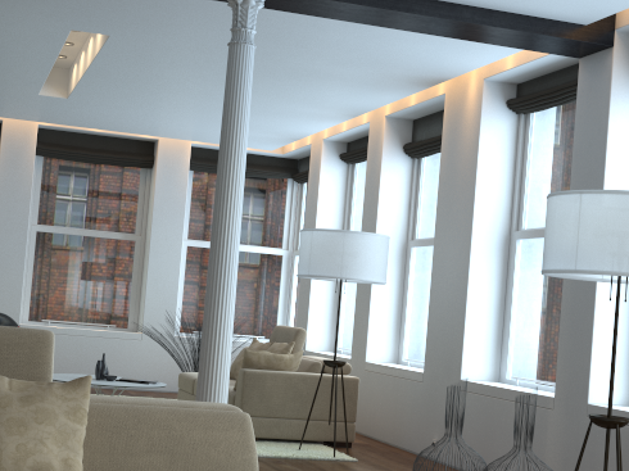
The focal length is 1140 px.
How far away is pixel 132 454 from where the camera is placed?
160 inches

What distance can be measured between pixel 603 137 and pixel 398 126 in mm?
3853

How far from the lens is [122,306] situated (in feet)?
44.8

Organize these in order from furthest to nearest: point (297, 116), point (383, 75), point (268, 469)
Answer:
point (297, 116), point (383, 75), point (268, 469)

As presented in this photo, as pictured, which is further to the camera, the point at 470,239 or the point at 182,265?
the point at 182,265

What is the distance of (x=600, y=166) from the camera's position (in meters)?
7.18

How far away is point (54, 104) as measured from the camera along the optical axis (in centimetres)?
1162

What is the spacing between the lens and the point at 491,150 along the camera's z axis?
8881 millimetres

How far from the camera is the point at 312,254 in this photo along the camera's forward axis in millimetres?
8616

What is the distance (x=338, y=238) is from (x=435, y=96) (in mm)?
1898

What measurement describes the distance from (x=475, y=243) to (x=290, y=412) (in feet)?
6.68

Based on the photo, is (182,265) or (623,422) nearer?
(623,422)

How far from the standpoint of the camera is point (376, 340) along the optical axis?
10.7 metres

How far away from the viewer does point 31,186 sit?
1306 centimetres

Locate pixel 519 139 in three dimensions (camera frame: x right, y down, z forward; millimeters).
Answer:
(1586, -745, 8932)

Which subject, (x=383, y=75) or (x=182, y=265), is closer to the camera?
(x=383, y=75)

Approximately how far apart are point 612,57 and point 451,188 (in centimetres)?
232

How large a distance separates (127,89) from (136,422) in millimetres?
6702

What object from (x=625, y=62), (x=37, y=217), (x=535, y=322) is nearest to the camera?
(x=625, y=62)

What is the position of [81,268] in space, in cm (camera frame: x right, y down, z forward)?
(-279, 40, 1353)

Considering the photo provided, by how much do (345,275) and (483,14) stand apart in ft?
7.89

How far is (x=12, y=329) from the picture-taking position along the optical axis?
13.6 ft

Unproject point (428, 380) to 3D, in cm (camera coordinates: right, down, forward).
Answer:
(92, 118, 929)
